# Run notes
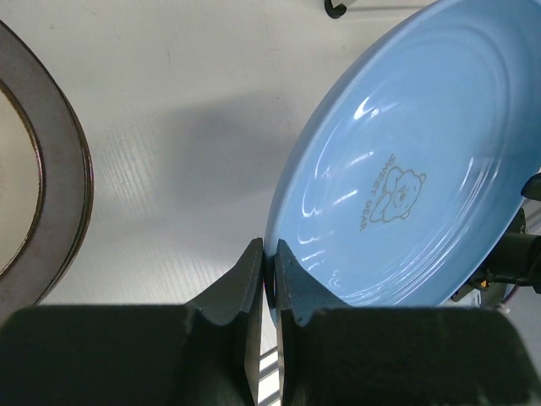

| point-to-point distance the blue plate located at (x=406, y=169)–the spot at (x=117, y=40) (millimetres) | 219 |
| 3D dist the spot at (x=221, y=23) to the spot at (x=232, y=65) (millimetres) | 35 |
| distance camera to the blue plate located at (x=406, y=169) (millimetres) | 175 |
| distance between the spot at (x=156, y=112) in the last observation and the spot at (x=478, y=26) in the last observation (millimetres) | 211 |
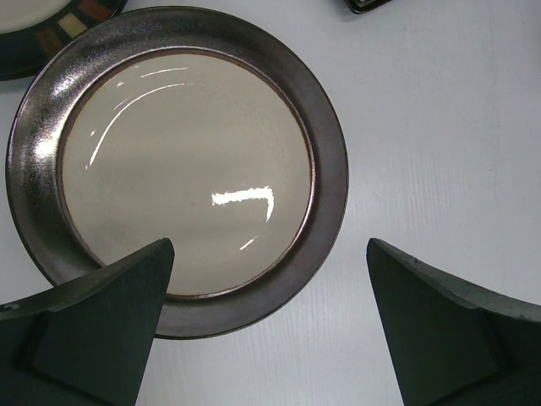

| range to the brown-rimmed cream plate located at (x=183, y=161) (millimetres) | 242 |
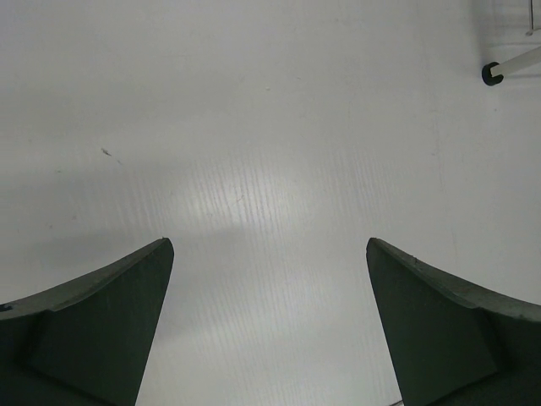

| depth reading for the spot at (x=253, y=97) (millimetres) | 269 |
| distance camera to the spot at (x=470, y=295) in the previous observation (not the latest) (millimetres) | 83 |
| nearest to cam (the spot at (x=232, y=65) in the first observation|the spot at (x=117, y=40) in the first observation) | spot at (x=117, y=40) in the first observation |
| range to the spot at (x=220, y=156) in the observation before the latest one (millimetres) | 250 |
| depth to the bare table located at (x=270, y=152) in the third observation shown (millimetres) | 274 |
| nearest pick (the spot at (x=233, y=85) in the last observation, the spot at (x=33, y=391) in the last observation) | spot at (x=33, y=391) in the last observation |
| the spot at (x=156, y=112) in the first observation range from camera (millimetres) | 254 |
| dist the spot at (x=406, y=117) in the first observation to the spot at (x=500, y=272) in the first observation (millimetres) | 388 |
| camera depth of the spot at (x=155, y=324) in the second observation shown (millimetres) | 128 |
